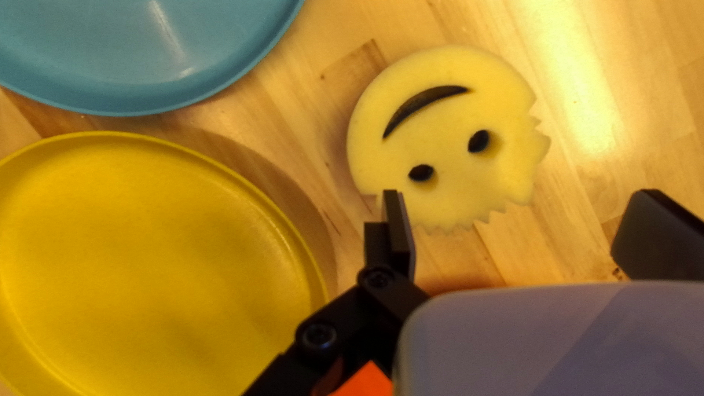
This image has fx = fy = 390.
Q1. In this image, is the smiley-face sponge narrower than 4.3 centimeters?
A1. No.

Q2. What is the Euclidean distance between the yellow plate near x=154, y=264 and the smiley-face sponge near x=455, y=131? Tell me briefly.
A2. ~22 centimeters

